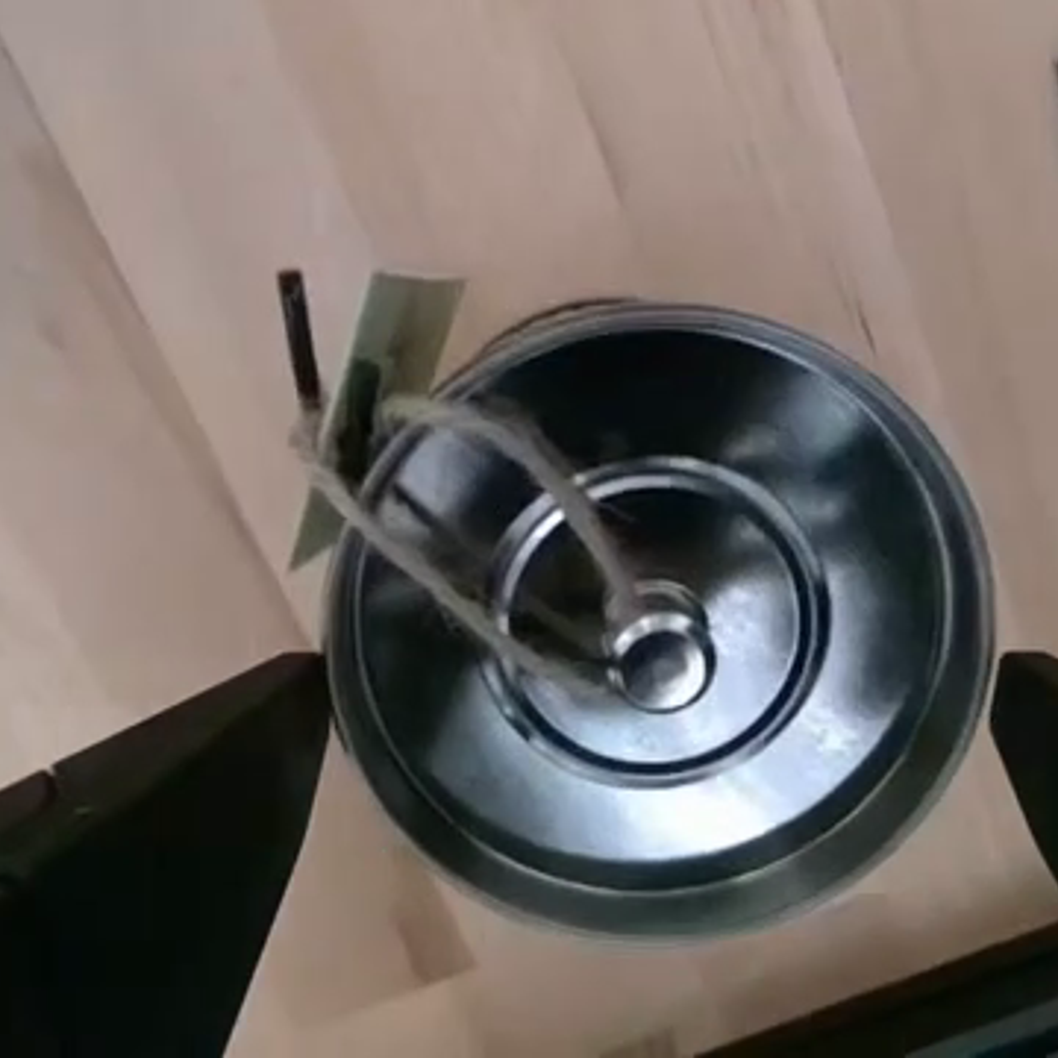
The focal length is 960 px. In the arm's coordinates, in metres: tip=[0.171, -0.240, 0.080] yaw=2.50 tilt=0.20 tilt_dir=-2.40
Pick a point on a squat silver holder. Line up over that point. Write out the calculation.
Squat silver holder: at (650, 621)
Spot straight below the gripper: (672, 704)
Error right in the image ≈ -0.004 m
Error up in the image ≈ 0.012 m
Image right, in the arm's axes = (cos(yaw), sin(yaw)) = (cos(2.50), sin(2.50)) = (-0.801, 0.598)
Image up, in the arm's axes = (-sin(yaw), cos(yaw)) = (-0.598, -0.801)
Move = error right × image right + error up × image up = -0.004 × (-0.801, 0.598) + 0.012 × (-0.598, -0.801) = (-0.004, -0.012) m
Goal = tip + move = (0.171, -0.240) + (-0.004, -0.012) = (0.167, -0.252) m
Length of the move = √((-0.004)² + (-0.012)²) = 0.013 m
Lined up before the move (within 0.02 m)? 0.013 < 0.02, so yes
